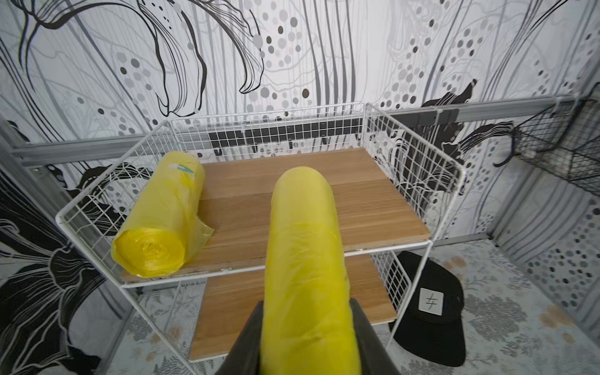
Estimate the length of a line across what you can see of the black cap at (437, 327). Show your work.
Physical size ≈ 18.7 cm
Endpoints: (424, 359), (458, 280)
Size in the image = √((458 − 424)² + (359 − 280)²) = 86 px
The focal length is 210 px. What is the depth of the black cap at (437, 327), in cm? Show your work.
Depth = focal length × physical size ÷ size in the image = 210 × 18.7 ÷ 86 = 45.7 cm
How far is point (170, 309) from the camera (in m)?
0.574
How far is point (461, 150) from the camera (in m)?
0.555
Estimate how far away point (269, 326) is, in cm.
7.3
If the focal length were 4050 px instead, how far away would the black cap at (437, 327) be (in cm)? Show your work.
Depth = focal length × physical size ÷ size in the image = 4050 × 18.7 ÷ 86 = 880.6 cm
